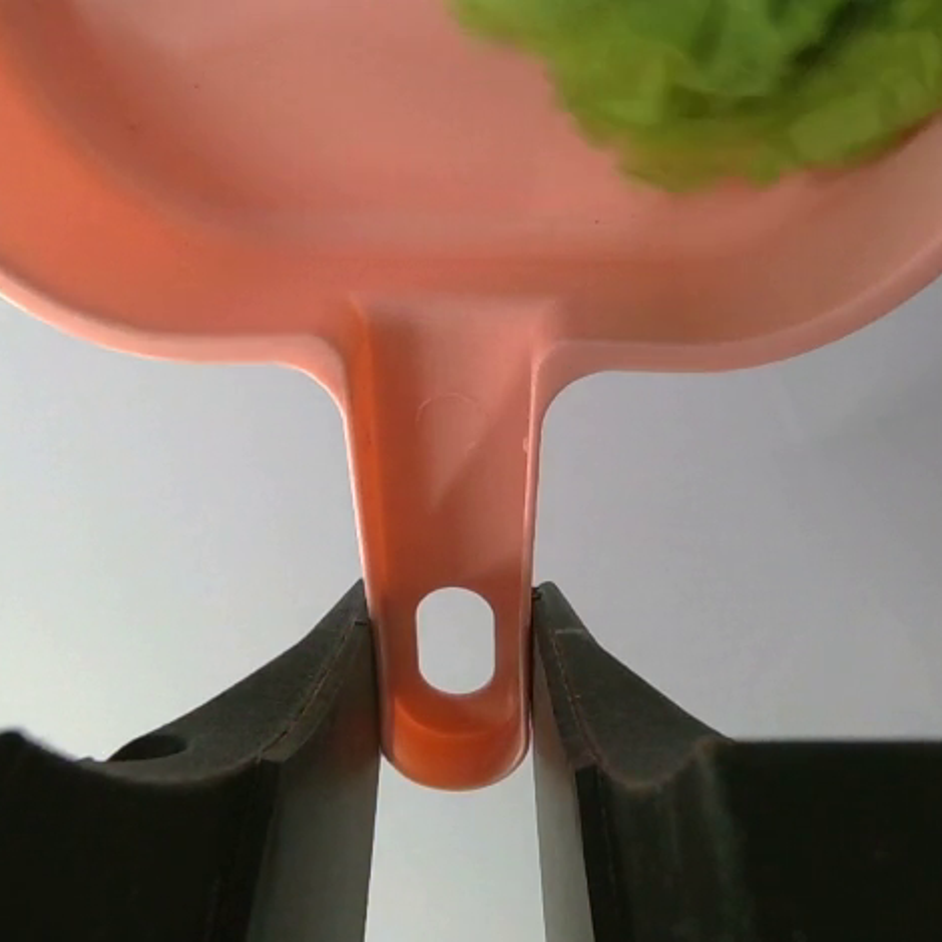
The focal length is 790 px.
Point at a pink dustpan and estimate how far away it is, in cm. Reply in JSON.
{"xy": [345, 191], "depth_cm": 11.7}
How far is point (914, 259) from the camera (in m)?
0.092
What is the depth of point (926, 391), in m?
0.258
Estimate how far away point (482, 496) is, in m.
0.115
